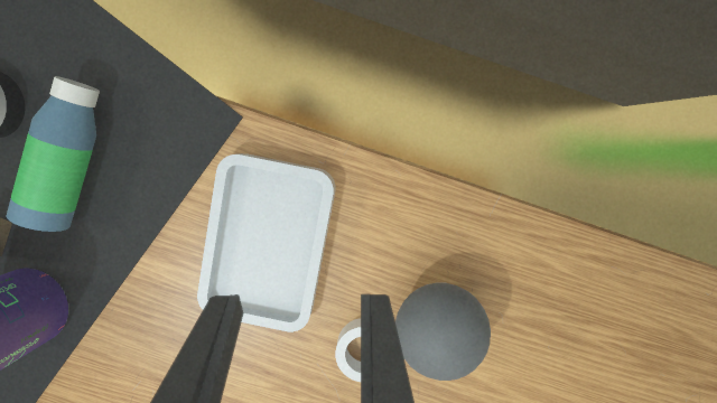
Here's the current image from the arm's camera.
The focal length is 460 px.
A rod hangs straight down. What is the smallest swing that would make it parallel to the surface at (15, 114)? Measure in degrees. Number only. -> 0
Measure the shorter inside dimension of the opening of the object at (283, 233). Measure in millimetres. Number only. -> 76
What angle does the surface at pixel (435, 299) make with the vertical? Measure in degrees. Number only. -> 27
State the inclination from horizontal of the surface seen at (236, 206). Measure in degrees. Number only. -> 0
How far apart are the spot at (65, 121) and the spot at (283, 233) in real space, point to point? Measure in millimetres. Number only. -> 178
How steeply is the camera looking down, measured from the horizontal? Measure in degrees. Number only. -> 82
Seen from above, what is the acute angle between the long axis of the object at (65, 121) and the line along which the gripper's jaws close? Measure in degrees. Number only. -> 69
